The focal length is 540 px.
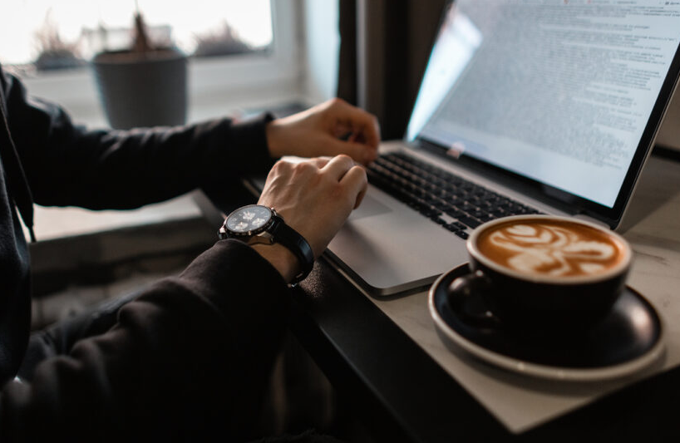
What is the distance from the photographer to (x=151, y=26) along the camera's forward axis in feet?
4.67

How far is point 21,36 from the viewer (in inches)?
52.8

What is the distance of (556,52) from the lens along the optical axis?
74 cm

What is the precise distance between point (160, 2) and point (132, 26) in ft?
0.36

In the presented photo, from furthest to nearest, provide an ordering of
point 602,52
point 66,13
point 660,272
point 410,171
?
point 66,13, point 410,171, point 602,52, point 660,272

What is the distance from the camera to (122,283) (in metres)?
1.22

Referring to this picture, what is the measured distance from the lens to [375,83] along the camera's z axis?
1184 mm

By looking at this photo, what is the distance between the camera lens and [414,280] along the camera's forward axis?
0.52 meters

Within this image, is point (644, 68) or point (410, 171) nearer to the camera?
point (644, 68)

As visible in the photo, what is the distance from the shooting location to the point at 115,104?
1160 mm

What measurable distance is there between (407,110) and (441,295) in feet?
2.77

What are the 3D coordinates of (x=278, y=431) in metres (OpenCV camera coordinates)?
(-0.14, 0.47, 1.21)

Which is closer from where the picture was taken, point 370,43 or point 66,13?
point 370,43

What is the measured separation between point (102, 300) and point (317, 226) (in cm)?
86

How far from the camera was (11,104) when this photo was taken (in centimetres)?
84

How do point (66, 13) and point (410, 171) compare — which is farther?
point (66, 13)

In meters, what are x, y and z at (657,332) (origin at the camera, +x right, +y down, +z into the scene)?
(0.23, 0.08, 0.40)

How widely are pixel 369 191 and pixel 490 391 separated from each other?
0.43 metres

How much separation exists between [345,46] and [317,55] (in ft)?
1.31

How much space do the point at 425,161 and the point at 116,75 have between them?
690 millimetres

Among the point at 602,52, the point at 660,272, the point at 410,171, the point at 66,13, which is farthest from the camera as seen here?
the point at 66,13

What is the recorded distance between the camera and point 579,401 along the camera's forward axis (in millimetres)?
376

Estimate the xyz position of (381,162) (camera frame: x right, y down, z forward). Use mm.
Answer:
(69, -98, 891)
